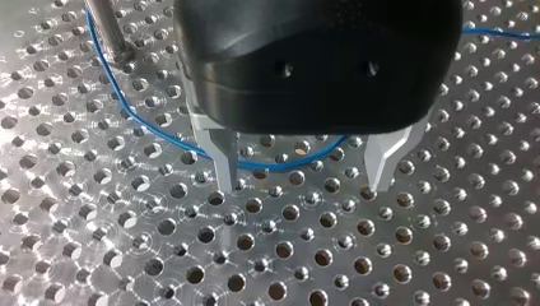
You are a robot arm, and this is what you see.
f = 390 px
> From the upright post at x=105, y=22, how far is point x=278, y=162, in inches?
4.8 inches.
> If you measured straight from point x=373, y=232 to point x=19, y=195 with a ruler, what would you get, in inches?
7.2 inches.
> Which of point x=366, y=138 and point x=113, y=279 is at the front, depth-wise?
Point x=113, y=279.
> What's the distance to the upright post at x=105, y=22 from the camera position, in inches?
8.3 inches.
